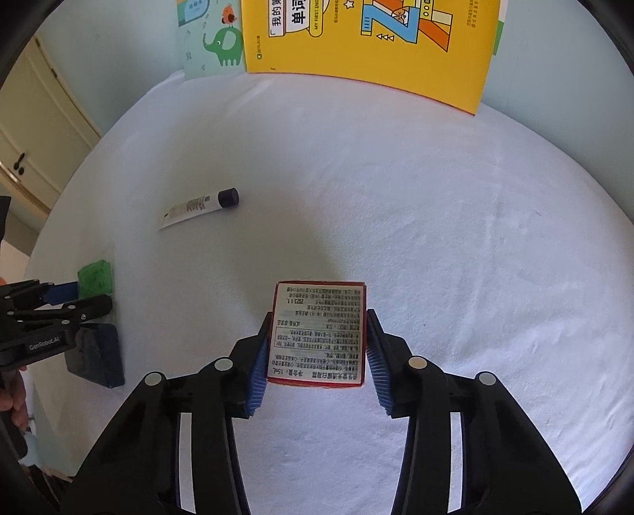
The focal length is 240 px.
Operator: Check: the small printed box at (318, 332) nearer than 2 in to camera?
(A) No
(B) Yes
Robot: A
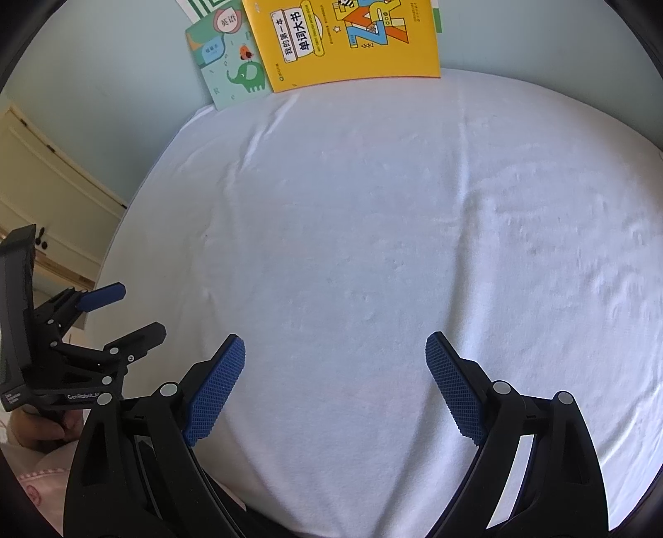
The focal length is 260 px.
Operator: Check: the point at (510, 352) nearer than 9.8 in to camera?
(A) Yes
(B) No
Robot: A
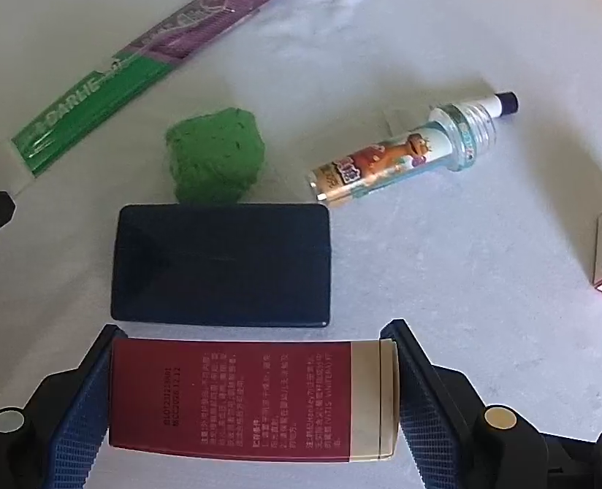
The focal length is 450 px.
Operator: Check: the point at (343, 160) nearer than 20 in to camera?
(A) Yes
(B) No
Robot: A
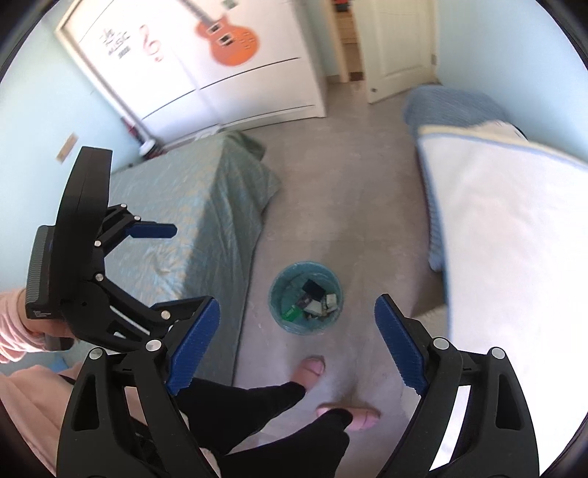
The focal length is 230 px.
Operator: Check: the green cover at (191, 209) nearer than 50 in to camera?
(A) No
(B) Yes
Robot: B
